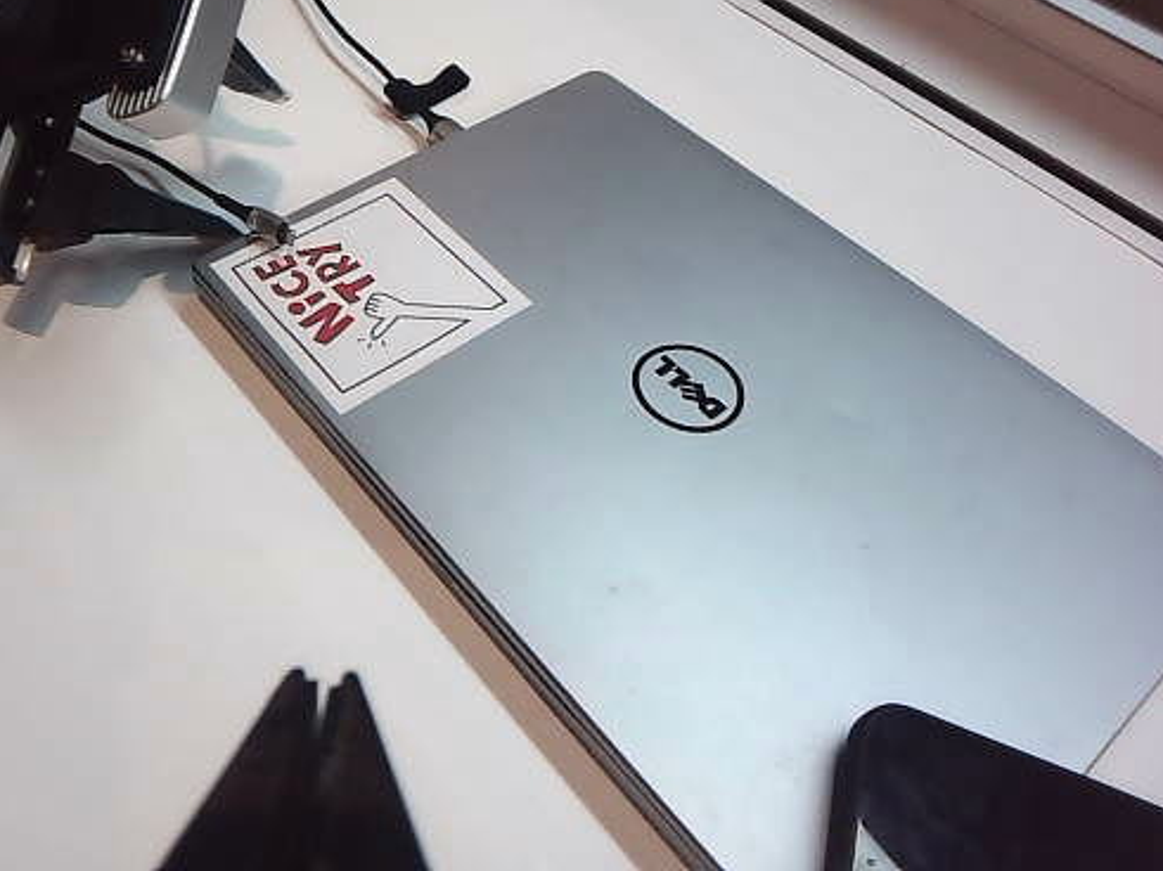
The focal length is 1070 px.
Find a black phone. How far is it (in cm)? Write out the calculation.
Position in the image: (993, 801)
Edges: (830, 786), (1109, 786)
Size in pixels = 1109 - 830 = 279 px
Actual size ≈ 7.8 cm
Depth = focal length × actual size / size in pixels = 1070 × 7.8 / 279 = 29.9 cm
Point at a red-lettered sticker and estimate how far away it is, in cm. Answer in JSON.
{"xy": [370, 282], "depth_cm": 42.0}
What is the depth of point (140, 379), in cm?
40.6
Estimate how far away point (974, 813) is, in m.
0.29
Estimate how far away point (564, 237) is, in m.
0.44
